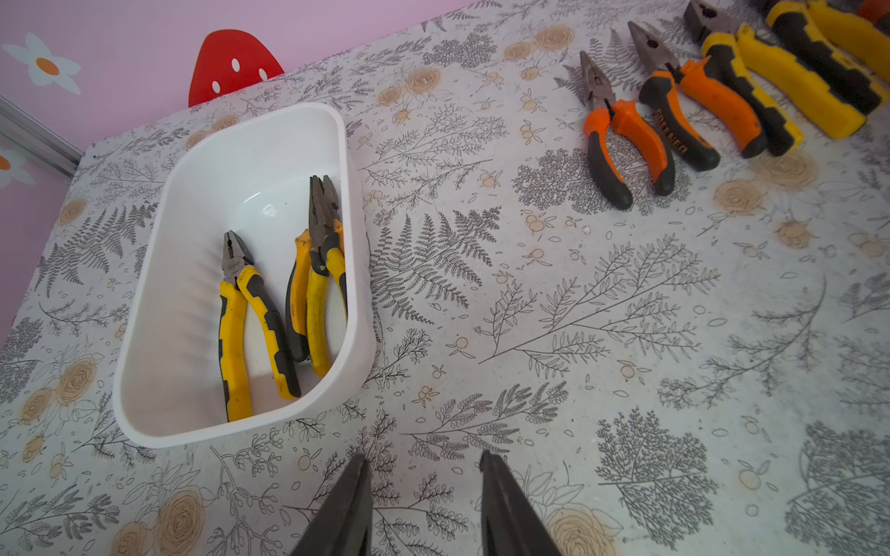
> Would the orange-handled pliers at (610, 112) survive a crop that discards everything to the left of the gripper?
yes
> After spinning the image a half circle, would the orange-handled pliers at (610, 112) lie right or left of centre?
left
